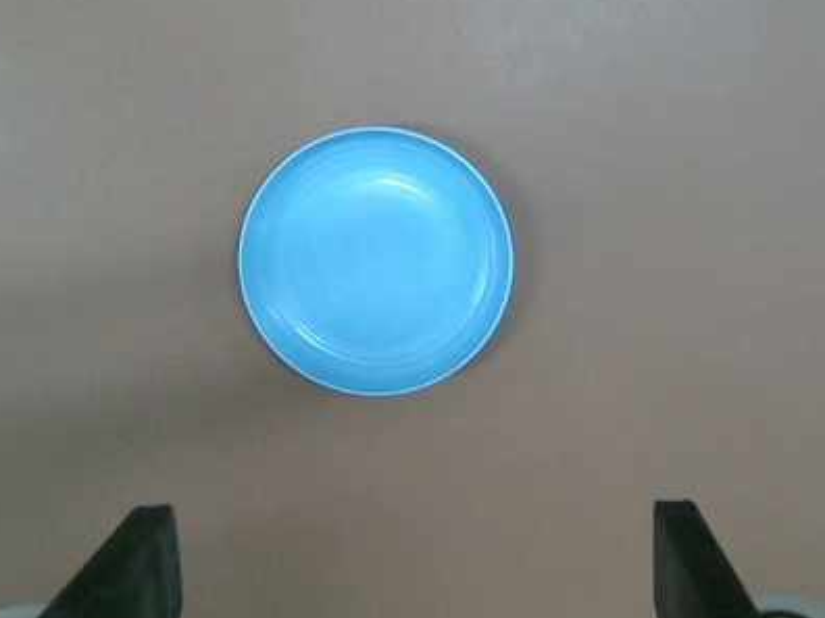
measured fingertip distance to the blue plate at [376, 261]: 44 centimeters
